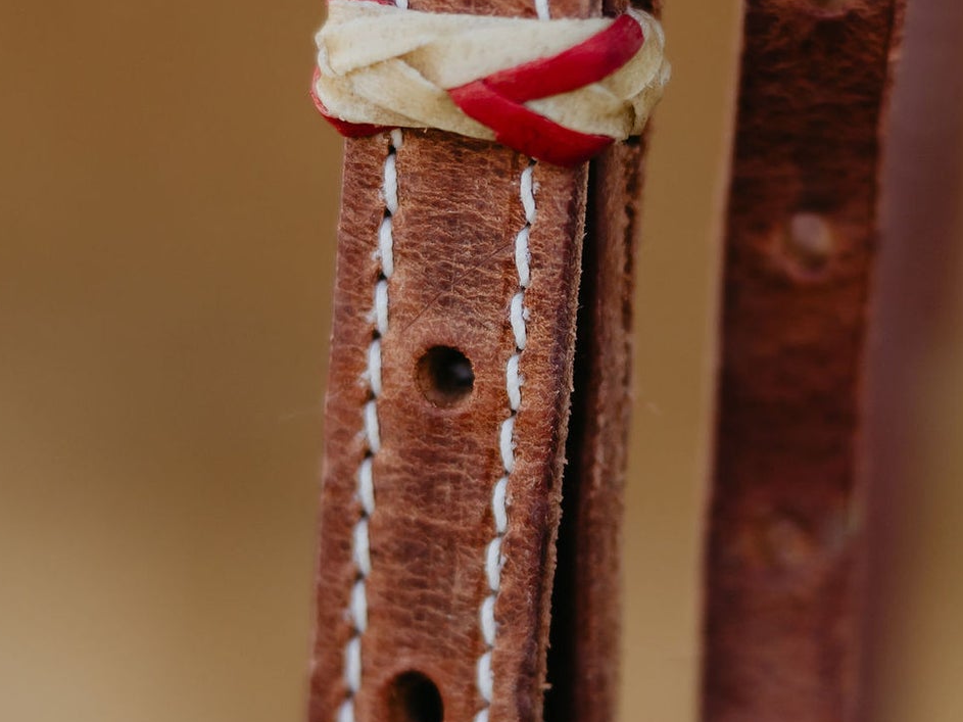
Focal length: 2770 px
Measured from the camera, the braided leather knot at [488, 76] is 19.2 centimeters away.
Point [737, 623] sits 22.9 centimeters from the camera.
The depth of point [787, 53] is 21.7 centimeters.
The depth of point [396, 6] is 19.7 centimeters.
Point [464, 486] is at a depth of 20.3 centimeters.
